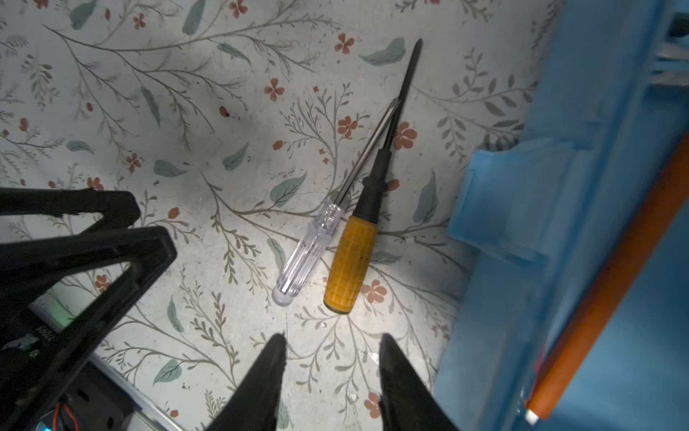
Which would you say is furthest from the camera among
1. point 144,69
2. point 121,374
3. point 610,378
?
point 121,374

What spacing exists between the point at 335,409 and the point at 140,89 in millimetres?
273

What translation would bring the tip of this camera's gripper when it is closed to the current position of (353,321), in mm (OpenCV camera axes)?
(16, 21, 71)

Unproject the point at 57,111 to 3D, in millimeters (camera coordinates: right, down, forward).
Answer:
(-243, -82, 213)

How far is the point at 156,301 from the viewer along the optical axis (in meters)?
0.20

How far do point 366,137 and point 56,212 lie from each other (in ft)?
0.53

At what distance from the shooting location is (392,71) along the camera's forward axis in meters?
0.15

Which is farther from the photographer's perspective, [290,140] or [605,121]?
[290,140]

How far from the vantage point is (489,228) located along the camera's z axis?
0.12 meters

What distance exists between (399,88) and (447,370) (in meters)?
0.16

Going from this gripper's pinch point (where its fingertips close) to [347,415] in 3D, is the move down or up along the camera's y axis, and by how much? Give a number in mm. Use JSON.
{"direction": "down", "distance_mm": 84}

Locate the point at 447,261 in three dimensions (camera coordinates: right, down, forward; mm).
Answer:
(72, 30, 151)

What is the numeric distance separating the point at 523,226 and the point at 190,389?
0.826ft

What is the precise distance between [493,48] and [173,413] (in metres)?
0.34

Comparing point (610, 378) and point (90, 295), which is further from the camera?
point (90, 295)

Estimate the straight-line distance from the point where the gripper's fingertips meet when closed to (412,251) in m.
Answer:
0.08

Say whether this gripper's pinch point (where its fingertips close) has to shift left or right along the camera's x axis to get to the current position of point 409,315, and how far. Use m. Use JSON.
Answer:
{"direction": "right", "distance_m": 0.052}

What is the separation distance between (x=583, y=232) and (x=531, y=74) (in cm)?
10.7

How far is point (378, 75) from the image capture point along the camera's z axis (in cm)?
15.4

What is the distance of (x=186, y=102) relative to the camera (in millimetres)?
185

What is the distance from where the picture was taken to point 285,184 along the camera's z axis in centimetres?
17.1

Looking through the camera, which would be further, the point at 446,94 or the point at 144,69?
the point at 144,69

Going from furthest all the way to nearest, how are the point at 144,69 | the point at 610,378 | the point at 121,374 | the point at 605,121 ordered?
the point at 121,374 → the point at 144,69 → the point at 610,378 → the point at 605,121

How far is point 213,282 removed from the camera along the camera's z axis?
0.19 m

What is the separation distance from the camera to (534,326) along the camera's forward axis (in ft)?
0.26

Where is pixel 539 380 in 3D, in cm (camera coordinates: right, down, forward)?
(11.7, 9.0, 13.6)

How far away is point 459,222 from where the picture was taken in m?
0.14
